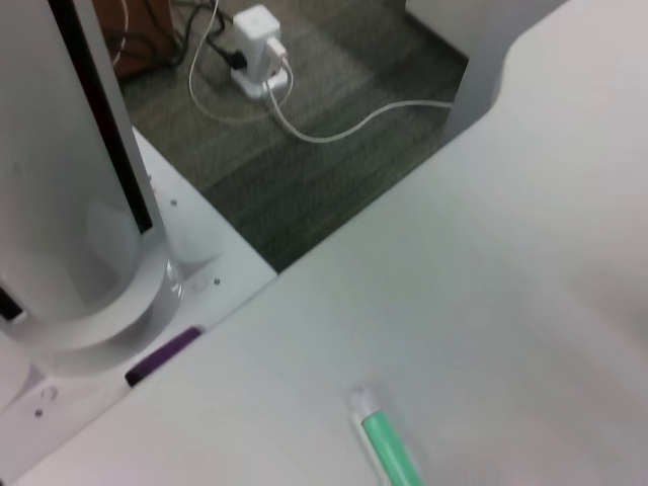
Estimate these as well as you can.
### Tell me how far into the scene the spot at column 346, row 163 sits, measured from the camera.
roughly 120.8 cm

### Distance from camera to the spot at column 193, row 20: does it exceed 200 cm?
no

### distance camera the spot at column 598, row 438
roughly 24.6 cm

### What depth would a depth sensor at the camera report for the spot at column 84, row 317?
roughly 66.8 cm

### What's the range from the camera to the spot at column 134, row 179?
roughly 58.1 cm

